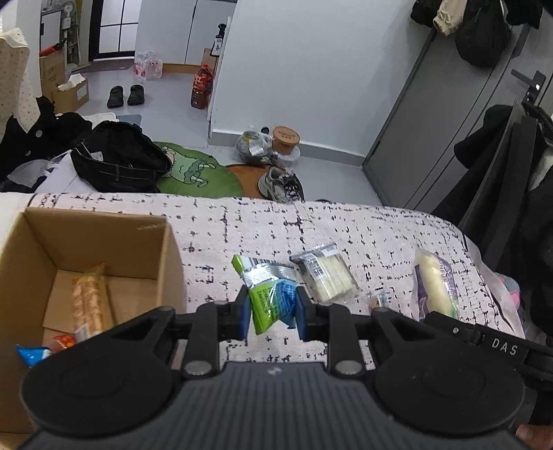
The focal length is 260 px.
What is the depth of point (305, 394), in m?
0.050
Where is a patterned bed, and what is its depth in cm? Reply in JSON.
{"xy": [241, 234], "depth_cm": 32.2}
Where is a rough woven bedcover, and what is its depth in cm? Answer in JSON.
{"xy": [373, 225], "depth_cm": 39.0}
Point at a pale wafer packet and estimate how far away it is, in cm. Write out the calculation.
Position in the image: (325, 276)
Opposite edges: (312, 250), (339, 300)
Span in the image = sqrt((339 - 312)^2 + (300 - 250)^2) = 57 px
Physical span ≈ 6.8 cm
Depth = focal length * physical span / span in the image = 260 * 6.8 / 57 = 31.0 cm
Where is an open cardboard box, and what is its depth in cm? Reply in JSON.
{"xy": [86, 242], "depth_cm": 19.1}
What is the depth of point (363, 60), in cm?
100.7
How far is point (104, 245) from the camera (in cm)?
19.7
